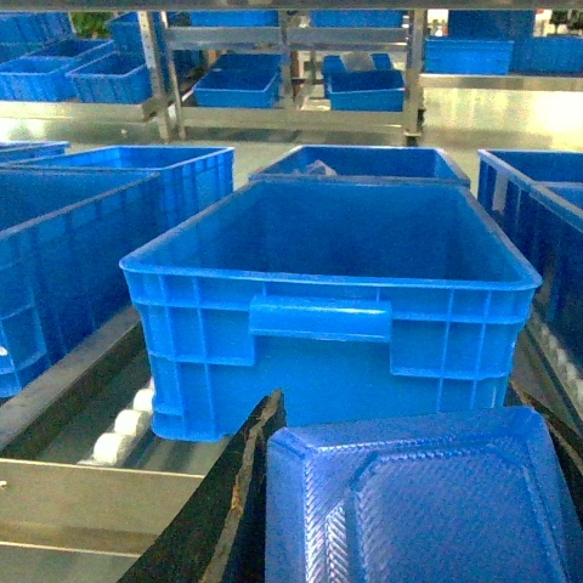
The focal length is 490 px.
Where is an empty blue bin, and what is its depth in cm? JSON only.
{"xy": [329, 293], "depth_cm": 34.8}
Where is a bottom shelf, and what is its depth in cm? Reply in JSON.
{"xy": [62, 492], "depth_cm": 38.5}
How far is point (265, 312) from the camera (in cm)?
35.0
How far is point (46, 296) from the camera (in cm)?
50.3
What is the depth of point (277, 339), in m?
0.37
